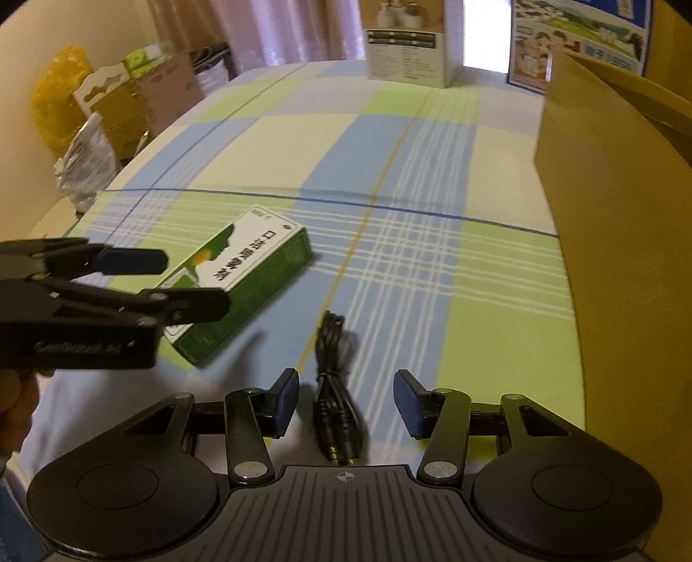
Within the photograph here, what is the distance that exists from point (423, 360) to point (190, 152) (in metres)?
0.394

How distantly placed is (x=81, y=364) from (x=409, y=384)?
11.8cm

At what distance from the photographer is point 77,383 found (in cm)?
18.9

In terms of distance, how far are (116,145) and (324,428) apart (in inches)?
50.22

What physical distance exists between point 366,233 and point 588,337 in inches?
6.58

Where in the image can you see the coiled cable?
[335, 407]

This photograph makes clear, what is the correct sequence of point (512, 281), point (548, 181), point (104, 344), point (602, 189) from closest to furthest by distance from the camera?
point (104, 344) → point (602, 189) → point (512, 281) → point (548, 181)

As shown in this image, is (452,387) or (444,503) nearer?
(444,503)

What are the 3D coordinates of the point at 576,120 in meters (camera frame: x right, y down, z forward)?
(0.154, -0.119, 0.148)

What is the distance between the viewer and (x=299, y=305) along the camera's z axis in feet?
0.675

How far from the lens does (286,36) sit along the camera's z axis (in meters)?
1.066

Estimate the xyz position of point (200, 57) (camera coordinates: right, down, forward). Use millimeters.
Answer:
(-627, -1063, 1020)

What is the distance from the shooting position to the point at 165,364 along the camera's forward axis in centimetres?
19.2

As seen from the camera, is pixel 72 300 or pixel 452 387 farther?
pixel 452 387

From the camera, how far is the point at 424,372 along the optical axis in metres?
0.169

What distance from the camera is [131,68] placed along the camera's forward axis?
0.884 metres

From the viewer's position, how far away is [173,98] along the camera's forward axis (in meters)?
0.924

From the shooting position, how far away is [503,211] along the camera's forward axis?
23.0cm
